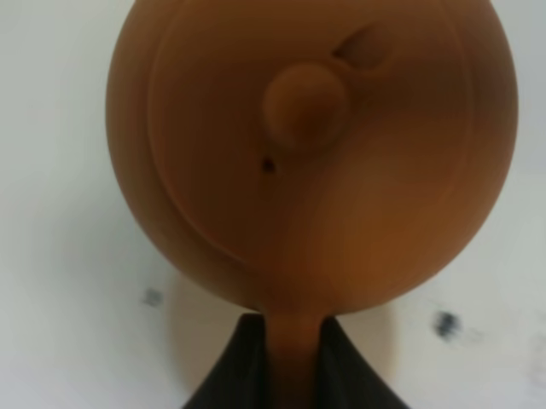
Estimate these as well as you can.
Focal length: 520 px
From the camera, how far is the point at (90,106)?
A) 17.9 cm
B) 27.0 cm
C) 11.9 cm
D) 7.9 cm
B
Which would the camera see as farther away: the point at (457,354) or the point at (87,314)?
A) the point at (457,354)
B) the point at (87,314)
B
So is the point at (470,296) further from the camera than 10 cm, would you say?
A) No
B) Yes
B
